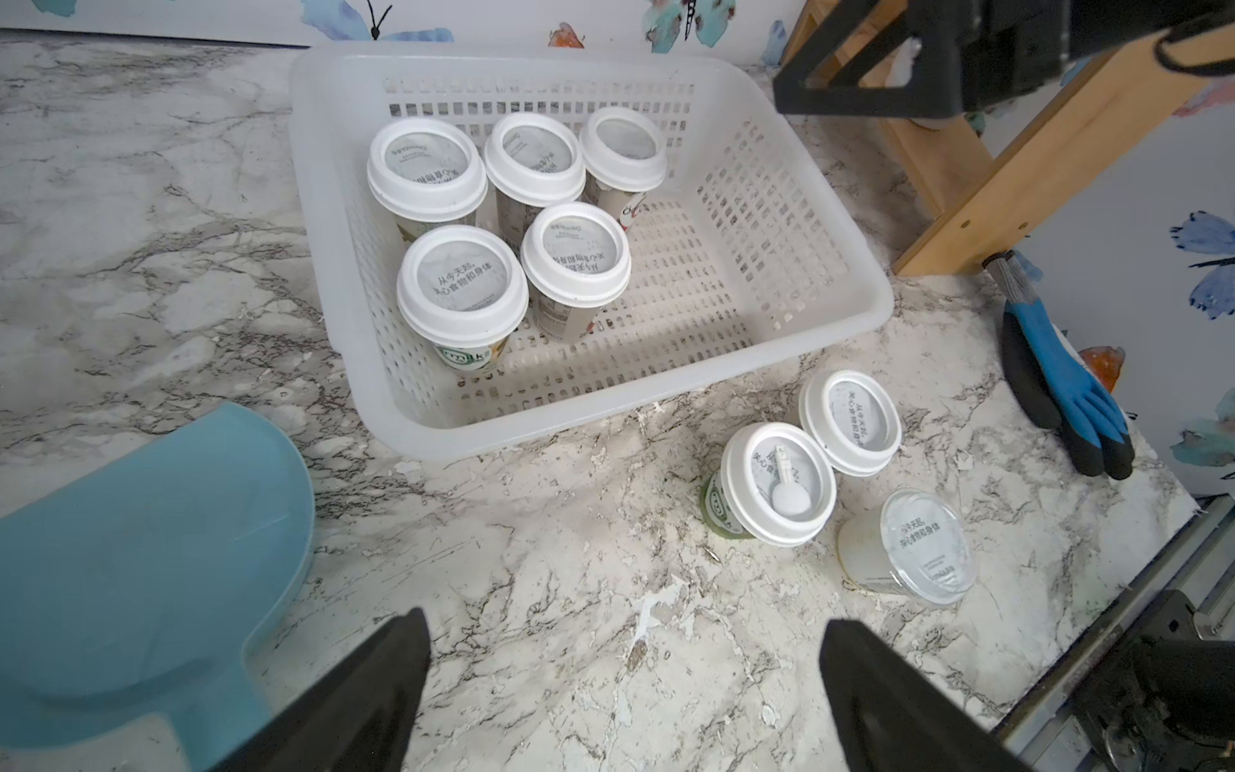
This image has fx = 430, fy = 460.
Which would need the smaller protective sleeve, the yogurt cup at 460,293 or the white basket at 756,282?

The yogurt cup.

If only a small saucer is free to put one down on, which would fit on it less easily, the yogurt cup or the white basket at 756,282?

The white basket.

